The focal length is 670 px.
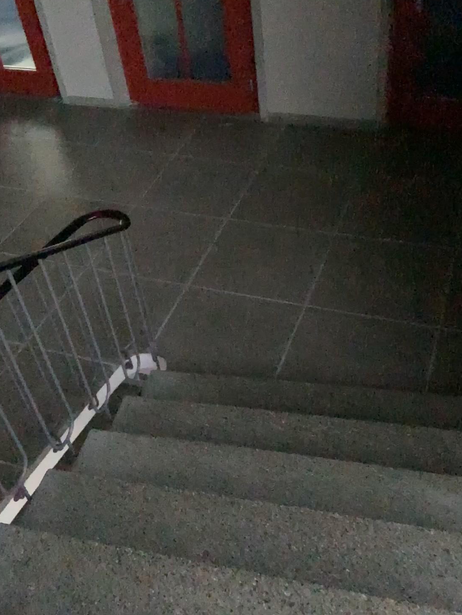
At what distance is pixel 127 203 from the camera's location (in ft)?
15.2

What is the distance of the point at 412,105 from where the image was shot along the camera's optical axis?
4858 mm

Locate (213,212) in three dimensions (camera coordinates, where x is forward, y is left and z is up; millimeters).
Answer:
(4471, 117, 630)

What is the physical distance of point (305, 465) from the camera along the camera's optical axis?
2.50 metres

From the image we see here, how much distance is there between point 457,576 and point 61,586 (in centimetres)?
112

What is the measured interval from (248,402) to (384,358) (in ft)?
2.59

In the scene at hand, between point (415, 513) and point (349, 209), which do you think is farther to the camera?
point (349, 209)

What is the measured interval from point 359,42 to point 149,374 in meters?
2.82

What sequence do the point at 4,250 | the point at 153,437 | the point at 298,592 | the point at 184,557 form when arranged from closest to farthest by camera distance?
the point at 298,592
the point at 184,557
the point at 153,437
the point at 4,250

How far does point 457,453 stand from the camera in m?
2.59

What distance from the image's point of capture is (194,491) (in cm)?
232

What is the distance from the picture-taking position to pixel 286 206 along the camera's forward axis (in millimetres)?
4449

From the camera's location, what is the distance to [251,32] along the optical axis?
16.0 feet

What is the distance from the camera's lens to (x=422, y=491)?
7.66 ft

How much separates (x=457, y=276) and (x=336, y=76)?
191 cm

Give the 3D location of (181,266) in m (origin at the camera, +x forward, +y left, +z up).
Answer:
(4.10, 0.30, 0.25)

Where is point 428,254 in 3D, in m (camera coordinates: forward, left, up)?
(3.95, -1.17, 0.32)

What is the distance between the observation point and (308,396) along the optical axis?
307 cm

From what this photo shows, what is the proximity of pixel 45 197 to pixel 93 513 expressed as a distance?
3109mm

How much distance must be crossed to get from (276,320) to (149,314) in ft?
2.34

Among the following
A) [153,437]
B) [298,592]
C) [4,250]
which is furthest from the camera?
[4,250]
